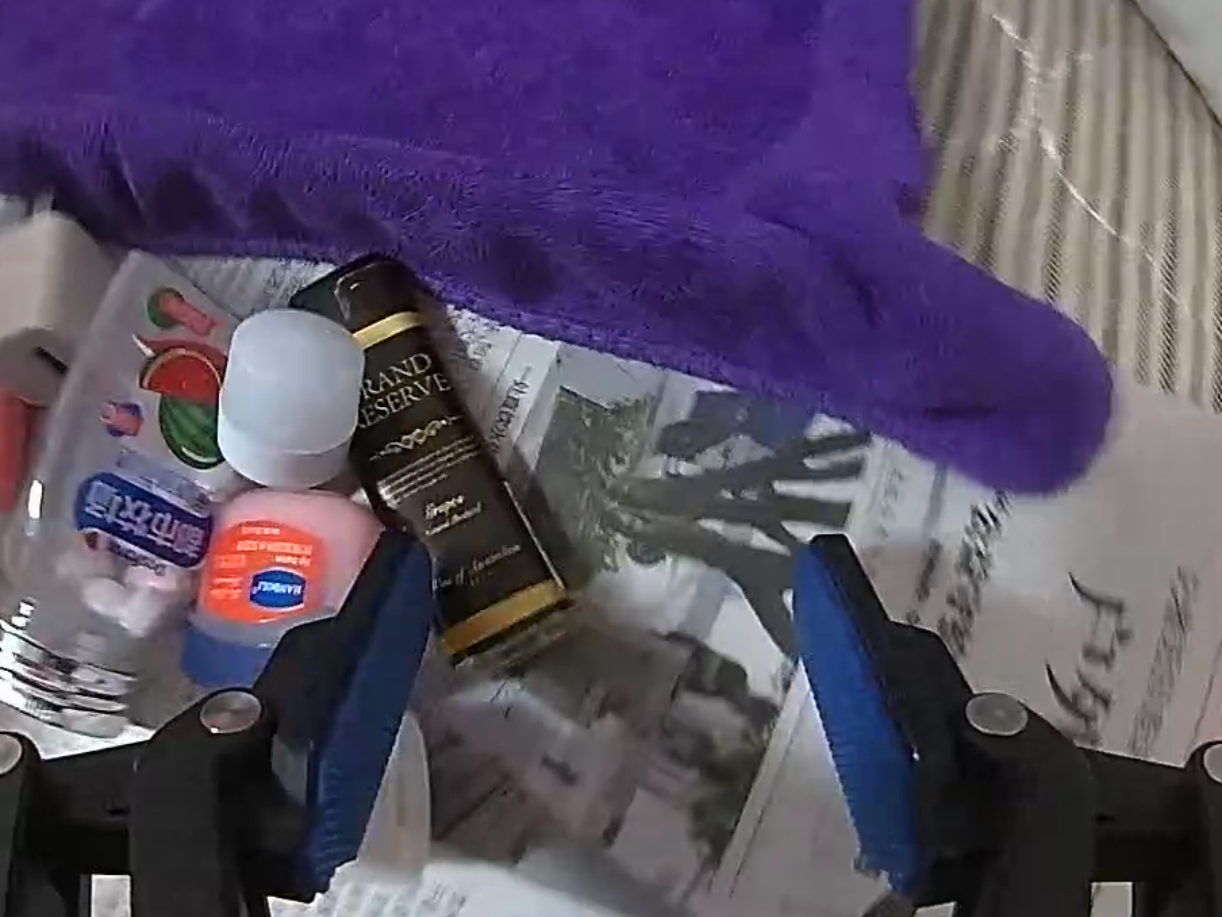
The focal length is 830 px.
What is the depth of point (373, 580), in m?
0.101
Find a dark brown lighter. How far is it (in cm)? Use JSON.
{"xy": [419, 455], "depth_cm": 13.7}
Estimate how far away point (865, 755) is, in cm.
8.1
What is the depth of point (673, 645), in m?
0.133
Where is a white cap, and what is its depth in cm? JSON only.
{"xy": [292, 387], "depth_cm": 12.2}
